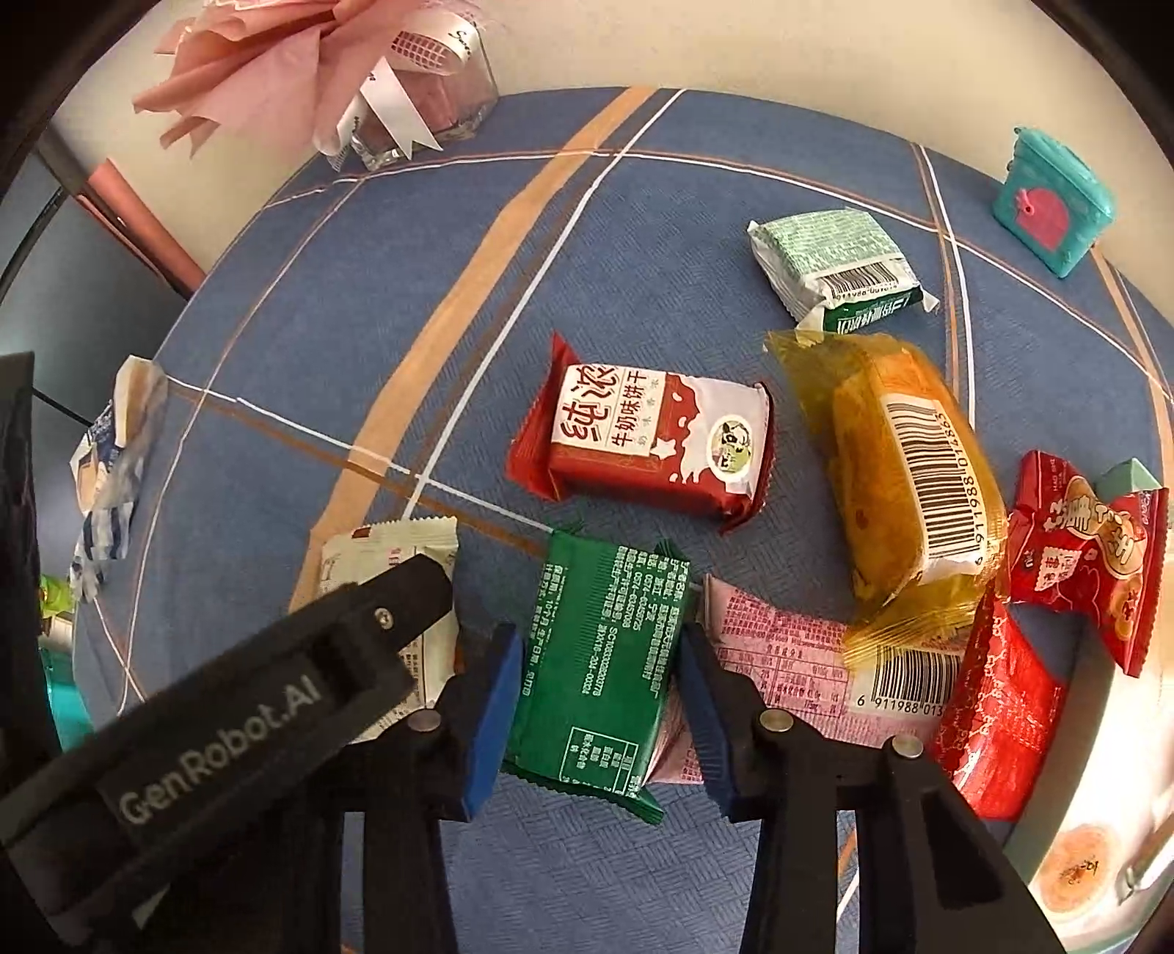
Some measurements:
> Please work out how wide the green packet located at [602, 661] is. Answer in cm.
3.6
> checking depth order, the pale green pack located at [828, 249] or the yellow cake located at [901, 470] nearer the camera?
yellow cake
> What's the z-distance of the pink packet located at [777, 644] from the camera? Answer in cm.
9.9
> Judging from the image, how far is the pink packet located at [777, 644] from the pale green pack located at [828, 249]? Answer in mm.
152
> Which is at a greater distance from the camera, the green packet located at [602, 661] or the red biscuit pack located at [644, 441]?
red biscuit pack
